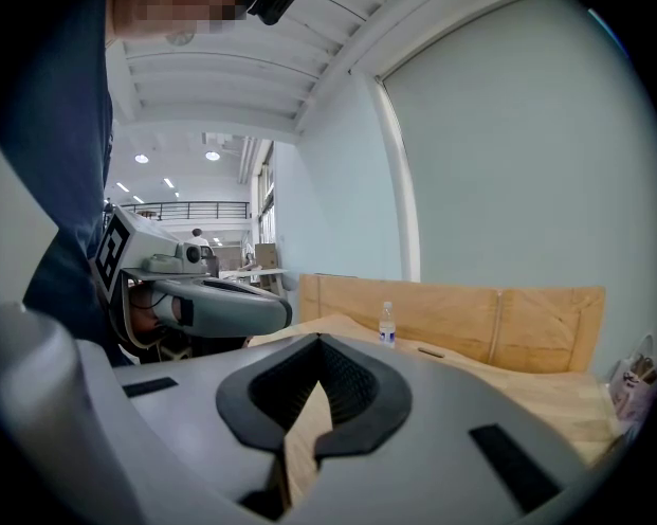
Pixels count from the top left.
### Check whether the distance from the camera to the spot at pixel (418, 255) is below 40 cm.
no

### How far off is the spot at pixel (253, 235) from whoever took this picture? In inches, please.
186.8 in

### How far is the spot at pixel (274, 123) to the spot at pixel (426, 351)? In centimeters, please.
232.4 cm

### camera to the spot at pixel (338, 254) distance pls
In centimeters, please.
120.3 cm

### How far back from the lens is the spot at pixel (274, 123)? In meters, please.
1.394 m

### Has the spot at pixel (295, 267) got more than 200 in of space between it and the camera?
no

